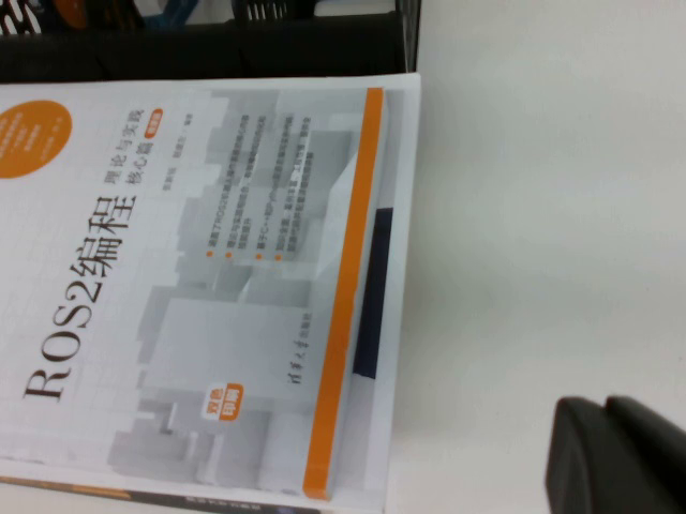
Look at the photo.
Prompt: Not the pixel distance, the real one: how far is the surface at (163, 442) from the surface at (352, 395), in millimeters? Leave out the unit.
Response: 71

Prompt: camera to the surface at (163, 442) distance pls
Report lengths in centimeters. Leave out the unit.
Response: 24

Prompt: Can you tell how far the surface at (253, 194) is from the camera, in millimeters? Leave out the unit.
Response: 285

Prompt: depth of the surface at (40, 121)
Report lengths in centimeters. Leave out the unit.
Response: 33

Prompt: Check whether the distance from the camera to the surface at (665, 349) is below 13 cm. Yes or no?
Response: No.

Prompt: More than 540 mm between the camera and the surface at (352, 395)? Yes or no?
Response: No.

